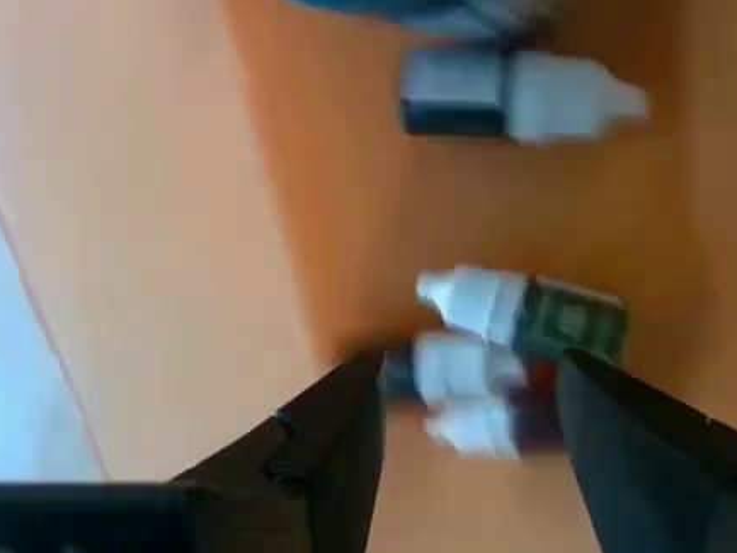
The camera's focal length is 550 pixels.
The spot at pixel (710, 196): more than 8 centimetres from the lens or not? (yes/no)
Yes.
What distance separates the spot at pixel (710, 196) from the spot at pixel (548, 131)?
3.9 centimetres.
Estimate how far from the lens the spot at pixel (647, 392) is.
8.1 centimetres.
